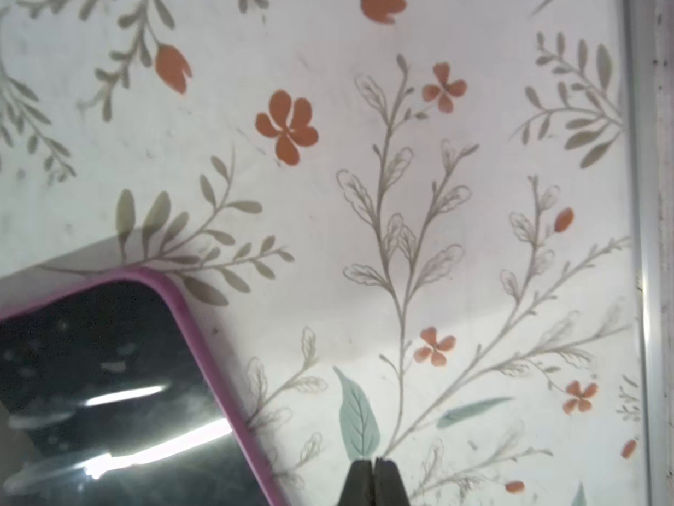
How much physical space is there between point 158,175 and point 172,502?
0.099 m

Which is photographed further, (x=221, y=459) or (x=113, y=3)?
(x=221, y=459)

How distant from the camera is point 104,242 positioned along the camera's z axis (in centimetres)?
11.1

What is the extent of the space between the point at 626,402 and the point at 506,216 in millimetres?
89

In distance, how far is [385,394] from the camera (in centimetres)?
12.4

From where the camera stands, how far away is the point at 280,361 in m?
0.120

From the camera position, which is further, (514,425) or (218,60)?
(514,425)

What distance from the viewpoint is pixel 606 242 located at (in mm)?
116

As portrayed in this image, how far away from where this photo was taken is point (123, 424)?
0.119 m

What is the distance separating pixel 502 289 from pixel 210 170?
0.097 metres

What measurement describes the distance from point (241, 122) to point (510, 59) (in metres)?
0.078

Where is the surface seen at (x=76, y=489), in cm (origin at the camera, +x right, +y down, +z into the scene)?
(-8.1, 7.0, 12.2)

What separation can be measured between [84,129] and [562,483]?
0.198 m

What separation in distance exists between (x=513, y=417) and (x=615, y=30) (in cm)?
12.3

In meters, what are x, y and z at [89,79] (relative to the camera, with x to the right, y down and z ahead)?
(-0.062, -0.041, 0.103)

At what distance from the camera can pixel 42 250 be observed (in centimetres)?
11.1

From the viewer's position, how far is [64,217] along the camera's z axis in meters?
0.109

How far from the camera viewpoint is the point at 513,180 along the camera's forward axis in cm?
11.1

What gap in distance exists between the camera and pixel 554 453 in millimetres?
132

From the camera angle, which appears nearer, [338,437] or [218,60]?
[218,60]

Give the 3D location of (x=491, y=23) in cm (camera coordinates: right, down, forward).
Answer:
(4.4, -6.0, 10.2)
